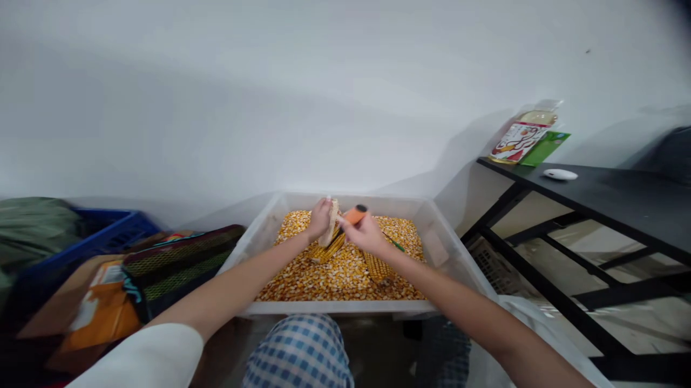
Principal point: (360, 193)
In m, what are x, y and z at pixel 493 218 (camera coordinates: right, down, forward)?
(0.400, 0.098, 0.513)

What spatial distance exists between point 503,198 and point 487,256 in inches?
23.67

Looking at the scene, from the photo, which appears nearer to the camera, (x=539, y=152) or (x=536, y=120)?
(x=536, y=120)

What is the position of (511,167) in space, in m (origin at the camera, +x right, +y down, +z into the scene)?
(0.392, -0.093, 0.442)

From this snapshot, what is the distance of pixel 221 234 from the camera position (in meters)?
0.582

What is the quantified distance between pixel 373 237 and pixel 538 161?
50.8 cm

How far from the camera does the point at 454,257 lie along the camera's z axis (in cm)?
40.7

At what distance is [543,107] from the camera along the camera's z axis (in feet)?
1.211

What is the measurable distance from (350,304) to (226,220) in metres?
0.593

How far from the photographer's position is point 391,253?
297 millimetres

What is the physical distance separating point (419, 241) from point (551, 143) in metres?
0.484

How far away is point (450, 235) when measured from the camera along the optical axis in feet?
1.412

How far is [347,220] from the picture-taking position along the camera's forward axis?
0.322 metres

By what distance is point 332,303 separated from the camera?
10.91 inches

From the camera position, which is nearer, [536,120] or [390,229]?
[536,120]

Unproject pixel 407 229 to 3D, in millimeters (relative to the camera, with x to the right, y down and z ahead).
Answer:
(166, 166, 604)

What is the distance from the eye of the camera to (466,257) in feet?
1.245

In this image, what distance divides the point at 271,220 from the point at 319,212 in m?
0.162

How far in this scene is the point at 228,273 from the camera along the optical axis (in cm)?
24.6

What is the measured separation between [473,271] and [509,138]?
422 mm
